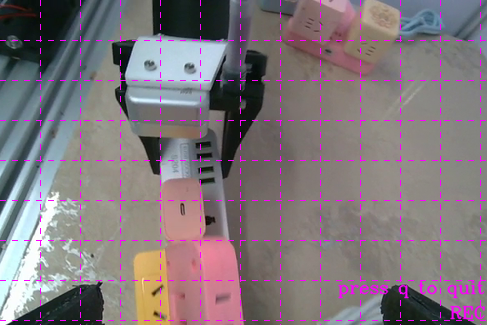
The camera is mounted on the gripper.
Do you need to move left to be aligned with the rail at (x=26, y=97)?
Yes.
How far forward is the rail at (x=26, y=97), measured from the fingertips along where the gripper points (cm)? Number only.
26.9
